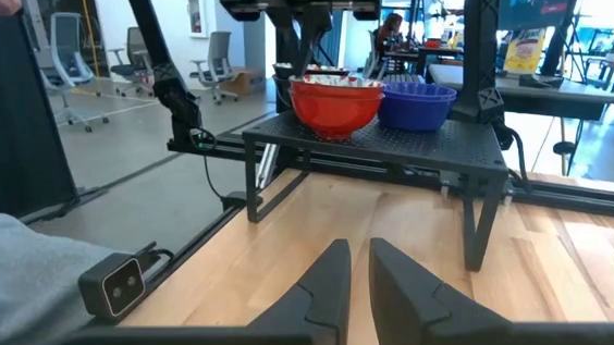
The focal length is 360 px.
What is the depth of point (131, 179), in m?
2.70
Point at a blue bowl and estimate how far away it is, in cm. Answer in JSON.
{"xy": [407, 114], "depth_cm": 47.8}
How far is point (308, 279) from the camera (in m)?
0.08
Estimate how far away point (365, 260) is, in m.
0.45
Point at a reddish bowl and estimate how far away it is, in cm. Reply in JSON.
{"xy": [334, 115], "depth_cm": 41.2}
